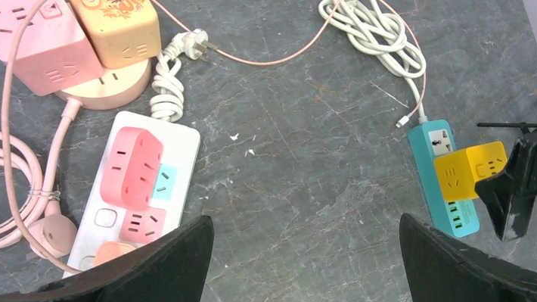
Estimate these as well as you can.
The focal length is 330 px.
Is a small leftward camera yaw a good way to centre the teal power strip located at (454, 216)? no
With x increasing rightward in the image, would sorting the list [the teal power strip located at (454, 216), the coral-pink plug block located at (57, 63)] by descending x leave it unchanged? yes
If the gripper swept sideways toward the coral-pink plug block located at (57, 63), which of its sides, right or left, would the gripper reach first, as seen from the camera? right
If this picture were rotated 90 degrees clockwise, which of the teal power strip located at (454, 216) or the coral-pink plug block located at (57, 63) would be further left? the teal power strip
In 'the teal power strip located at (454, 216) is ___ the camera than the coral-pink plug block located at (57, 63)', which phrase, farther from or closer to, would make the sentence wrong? closer to
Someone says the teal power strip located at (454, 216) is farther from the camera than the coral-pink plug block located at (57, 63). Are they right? yes
